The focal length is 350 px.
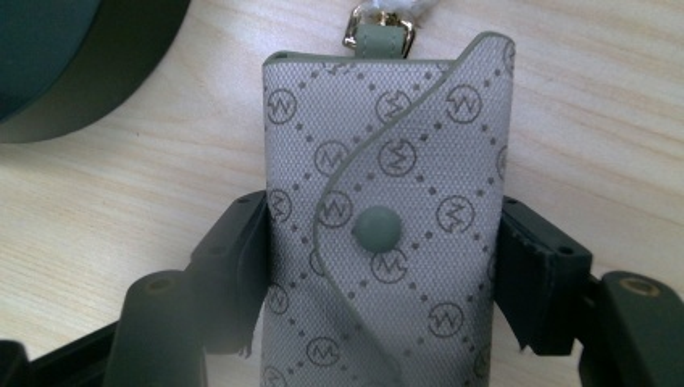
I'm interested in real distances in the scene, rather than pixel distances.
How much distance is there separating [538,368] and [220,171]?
128 millimetres

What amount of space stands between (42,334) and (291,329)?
115 millimetres

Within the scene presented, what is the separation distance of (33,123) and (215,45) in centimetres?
5.5

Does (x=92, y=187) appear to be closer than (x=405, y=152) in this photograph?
No

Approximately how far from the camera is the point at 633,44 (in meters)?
0.101

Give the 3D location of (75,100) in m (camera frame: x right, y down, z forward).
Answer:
(-0.075, -0.026, 0.098)

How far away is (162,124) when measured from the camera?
0.116 m

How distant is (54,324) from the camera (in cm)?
13.2

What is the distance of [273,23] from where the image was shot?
0.108 metres

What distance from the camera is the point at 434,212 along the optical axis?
0.250ft

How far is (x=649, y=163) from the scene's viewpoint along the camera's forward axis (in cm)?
10.6

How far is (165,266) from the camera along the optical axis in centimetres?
12.5

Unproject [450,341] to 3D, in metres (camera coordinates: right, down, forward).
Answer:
(0.024, 0.033, 0.078)

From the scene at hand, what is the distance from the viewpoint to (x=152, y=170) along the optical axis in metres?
0.119

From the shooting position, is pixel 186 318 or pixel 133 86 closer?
pixel 186 318

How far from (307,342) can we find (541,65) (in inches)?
4.03

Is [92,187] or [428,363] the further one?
[92,187]

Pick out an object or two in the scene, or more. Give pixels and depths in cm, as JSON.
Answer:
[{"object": "grey patterned key pouch", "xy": [387, 200], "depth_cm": 7.7}, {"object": "table", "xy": [97, 200], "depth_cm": 12.3}]
